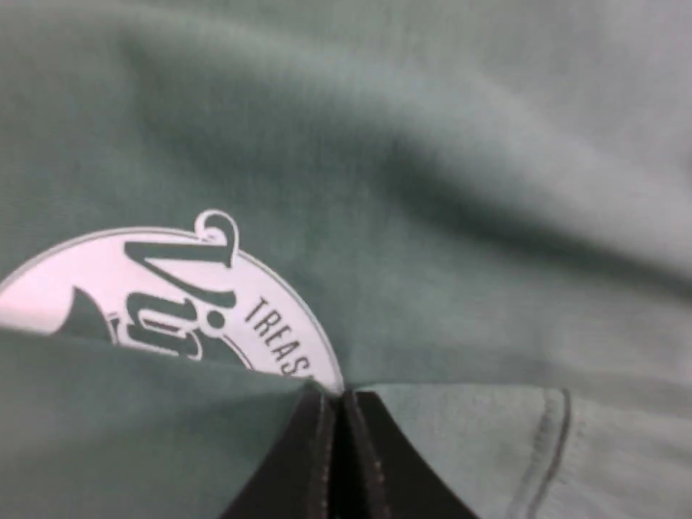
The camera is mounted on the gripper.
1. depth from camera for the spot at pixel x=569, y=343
Approx. 13.6 cm.
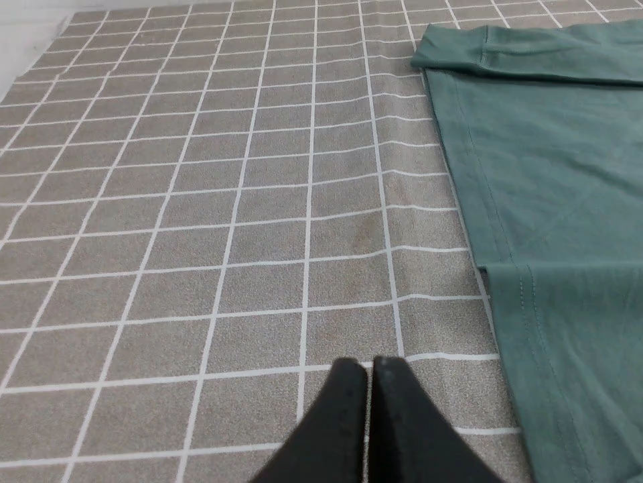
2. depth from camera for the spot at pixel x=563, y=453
Approx. 23.6 cm.
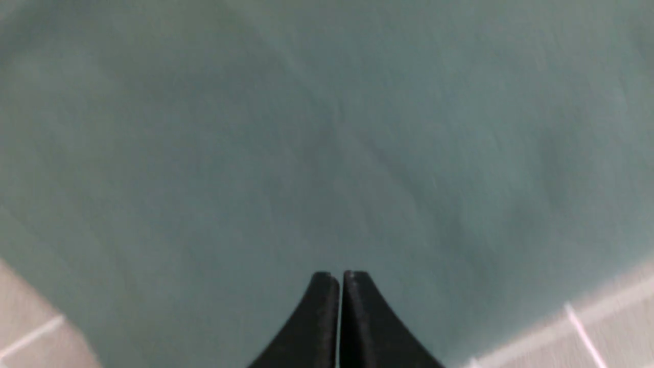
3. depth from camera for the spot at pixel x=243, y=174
Approx. 18.3 cm.
